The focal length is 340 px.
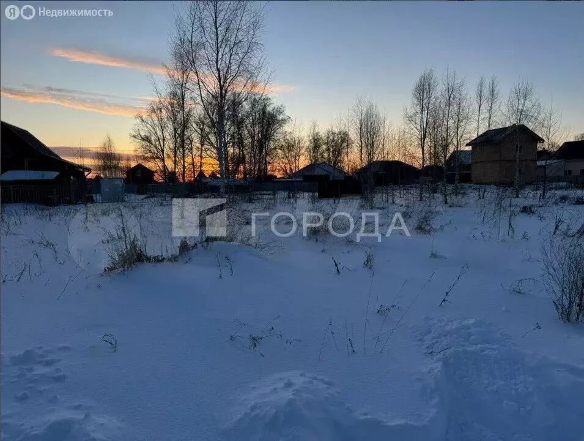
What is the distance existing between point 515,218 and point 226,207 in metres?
9.90

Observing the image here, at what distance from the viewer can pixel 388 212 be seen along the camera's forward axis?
50.8 ft

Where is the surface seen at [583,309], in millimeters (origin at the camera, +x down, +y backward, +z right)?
(1100, -4172, 3606)

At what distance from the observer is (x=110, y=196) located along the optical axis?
2756cm

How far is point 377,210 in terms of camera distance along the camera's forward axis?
1653cm

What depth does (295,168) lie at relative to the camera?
50.7 m

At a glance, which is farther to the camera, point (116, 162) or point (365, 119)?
point (116, 162)

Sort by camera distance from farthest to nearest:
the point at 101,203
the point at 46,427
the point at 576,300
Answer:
1. the point at 101,203
2. the point at 576,300
3. the point at 46,427

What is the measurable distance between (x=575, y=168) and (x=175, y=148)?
47.5 metres

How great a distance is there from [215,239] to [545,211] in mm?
12783

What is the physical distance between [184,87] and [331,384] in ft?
38.8

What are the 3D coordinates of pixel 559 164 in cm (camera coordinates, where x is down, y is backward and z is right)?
(-697, -4203, 3336)

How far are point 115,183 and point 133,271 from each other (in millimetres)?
29134

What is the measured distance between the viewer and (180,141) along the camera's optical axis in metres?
25.0

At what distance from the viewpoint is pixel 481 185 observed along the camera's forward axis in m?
28.8

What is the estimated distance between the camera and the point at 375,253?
25.1 feet

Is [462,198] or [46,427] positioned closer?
[46,427]

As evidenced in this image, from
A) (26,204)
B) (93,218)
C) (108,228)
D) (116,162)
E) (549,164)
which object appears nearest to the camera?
(108,228)

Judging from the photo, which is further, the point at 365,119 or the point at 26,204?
the point at 365,119

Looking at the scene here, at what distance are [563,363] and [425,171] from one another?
4215cm

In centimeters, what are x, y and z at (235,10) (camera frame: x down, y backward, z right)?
(-648, -1041, -175)

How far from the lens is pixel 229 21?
10531 millimetres

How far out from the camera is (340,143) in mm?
47906
